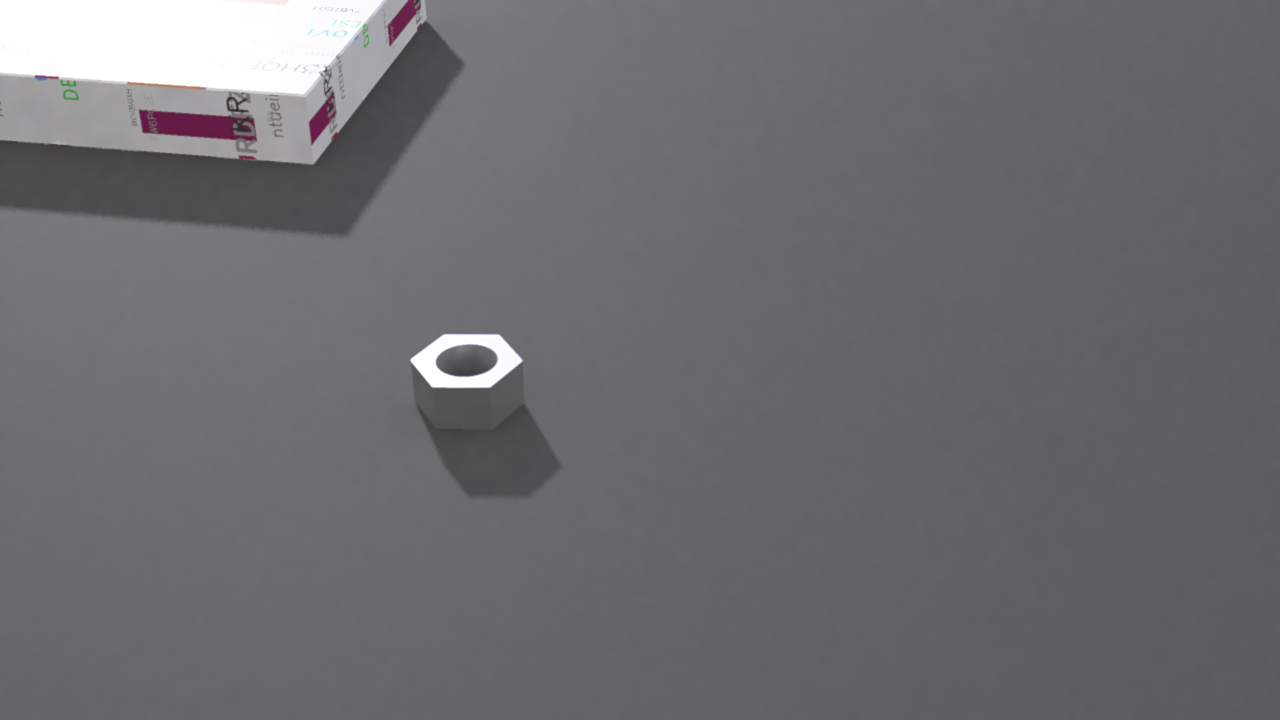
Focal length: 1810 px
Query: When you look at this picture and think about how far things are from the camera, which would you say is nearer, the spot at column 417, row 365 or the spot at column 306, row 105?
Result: The spot at column 417, row 365
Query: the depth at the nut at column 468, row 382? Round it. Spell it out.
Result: Forty-seven centimetres
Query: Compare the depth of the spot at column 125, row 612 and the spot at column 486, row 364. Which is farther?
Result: The spot at column 486, row 364
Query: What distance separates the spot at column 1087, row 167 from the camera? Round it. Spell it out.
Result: Sixty centimetres
